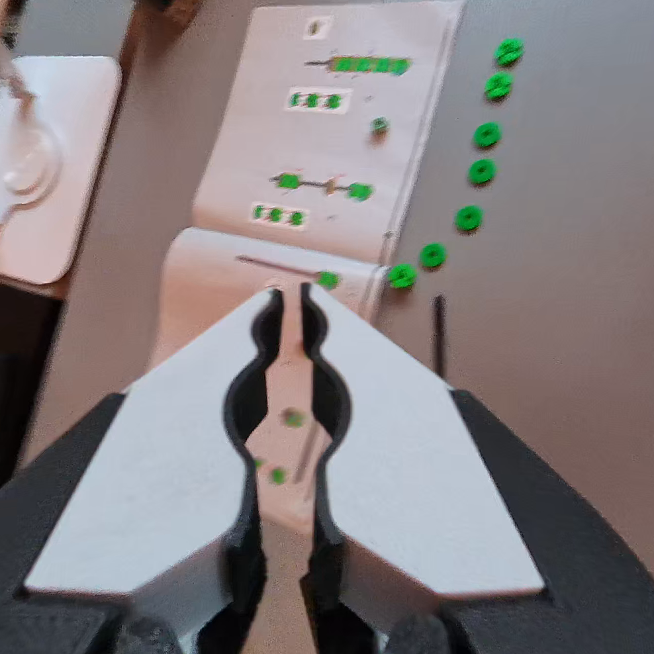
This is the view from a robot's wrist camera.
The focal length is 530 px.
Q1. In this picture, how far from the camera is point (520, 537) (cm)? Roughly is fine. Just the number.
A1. 7

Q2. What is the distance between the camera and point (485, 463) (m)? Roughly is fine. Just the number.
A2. 0.08

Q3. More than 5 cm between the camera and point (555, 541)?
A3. yes

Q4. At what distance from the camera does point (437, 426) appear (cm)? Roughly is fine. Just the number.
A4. 9

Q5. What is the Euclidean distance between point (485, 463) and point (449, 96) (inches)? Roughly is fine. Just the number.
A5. 14

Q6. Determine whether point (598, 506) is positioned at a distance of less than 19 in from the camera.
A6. yes

